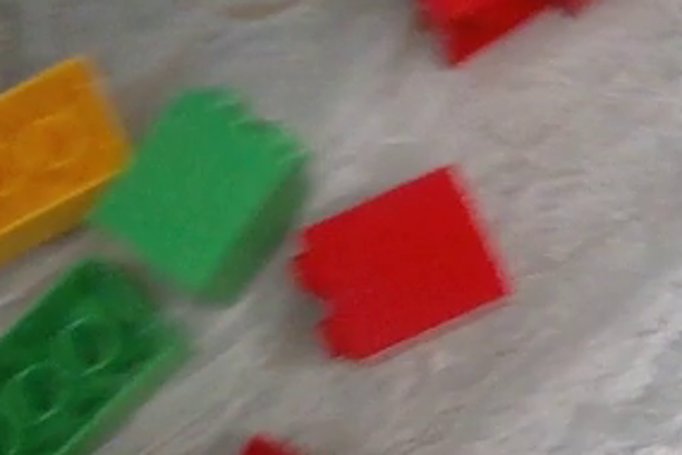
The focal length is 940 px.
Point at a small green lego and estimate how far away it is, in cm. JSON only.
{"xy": [204, 199], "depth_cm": 21.0}
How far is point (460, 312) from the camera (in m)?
0.20
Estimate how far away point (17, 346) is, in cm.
22.3
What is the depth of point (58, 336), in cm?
22.1
